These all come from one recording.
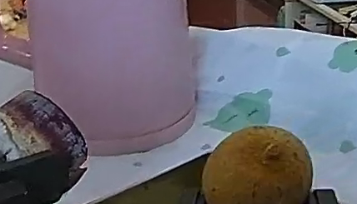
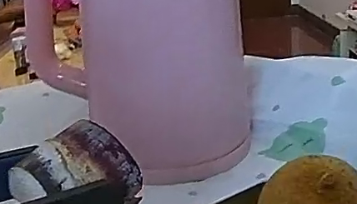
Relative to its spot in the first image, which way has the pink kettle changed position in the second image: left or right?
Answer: right
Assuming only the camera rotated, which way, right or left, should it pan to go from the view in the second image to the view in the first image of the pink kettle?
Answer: right
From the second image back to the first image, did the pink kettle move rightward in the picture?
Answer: no
